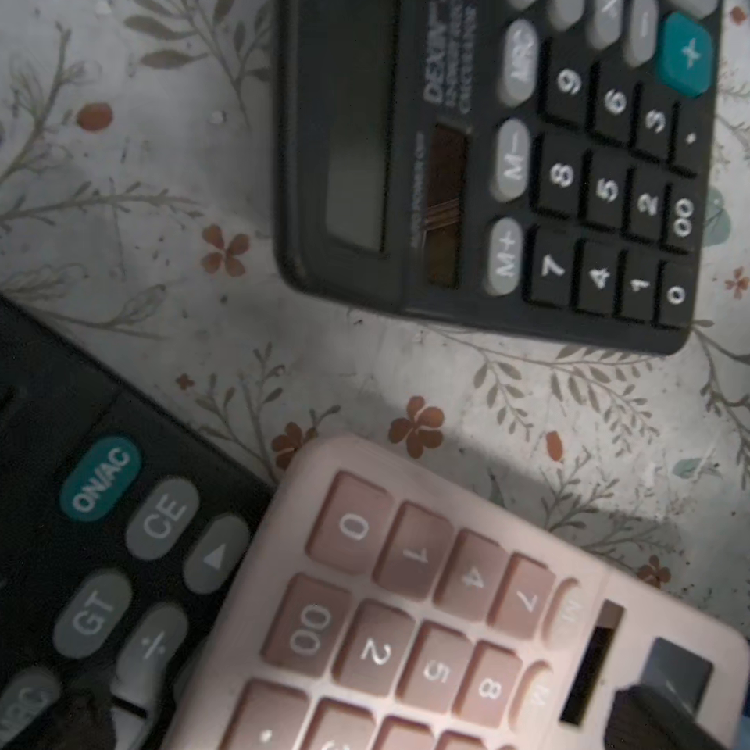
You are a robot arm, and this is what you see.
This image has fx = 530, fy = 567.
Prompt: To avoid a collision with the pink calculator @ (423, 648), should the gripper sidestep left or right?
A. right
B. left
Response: B

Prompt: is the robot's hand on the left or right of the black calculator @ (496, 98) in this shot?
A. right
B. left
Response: B

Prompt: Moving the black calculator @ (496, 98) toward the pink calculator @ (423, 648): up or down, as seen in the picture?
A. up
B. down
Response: B

